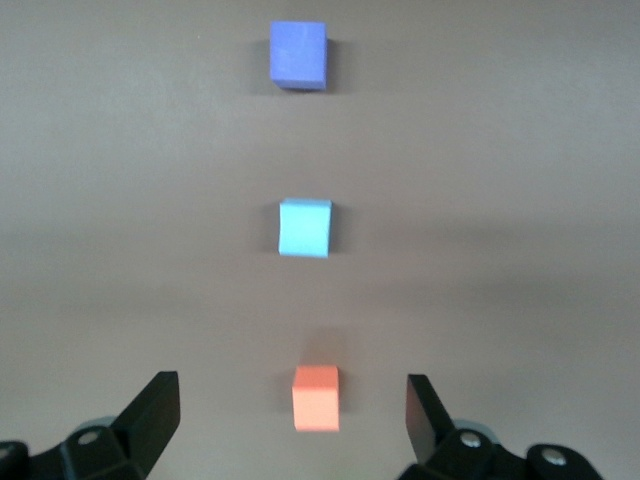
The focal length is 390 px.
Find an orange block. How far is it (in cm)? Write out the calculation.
Position in the image: (315, 397)
Edges: (316, 365), (316, 431)
Size in the image = 431 - 365 = 66 px
Real size: about 8.9 cm
Distance = focal length * real size / size in the image = 390 * 8.9 / 66 = 52.6 cm
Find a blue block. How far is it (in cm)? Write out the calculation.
Position in the image: (305, 228)
Edges: (279, 226), (330, 229)
Size in the image = sqrt((330 - 279)^2 + (229 - 226)^2) = 51 px
Real size: about 6.2 cm
Distance = focal length * real size / size in the image = 390 * 6.2 / 51 = 47.4 cm
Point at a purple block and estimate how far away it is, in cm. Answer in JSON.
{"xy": [298, 52], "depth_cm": 42.3}
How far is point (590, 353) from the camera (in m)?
0.552
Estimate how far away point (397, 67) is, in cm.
47.9
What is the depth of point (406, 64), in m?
0.478
